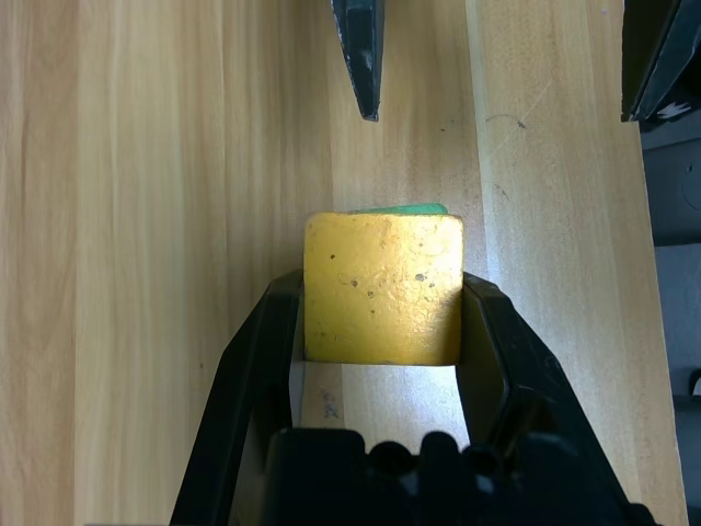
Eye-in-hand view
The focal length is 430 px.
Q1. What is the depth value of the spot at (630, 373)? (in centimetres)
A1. About 21.9 centimetres

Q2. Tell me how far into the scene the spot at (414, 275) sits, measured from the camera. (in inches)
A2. About 4.3 inches

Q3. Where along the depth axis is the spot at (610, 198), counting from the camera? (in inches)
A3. About 9.0 inches

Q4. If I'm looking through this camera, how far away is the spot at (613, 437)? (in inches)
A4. About 8.5 inches

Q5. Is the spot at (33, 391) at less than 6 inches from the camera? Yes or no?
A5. No

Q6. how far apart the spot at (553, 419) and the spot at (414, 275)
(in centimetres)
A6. About 4.7 centimetres

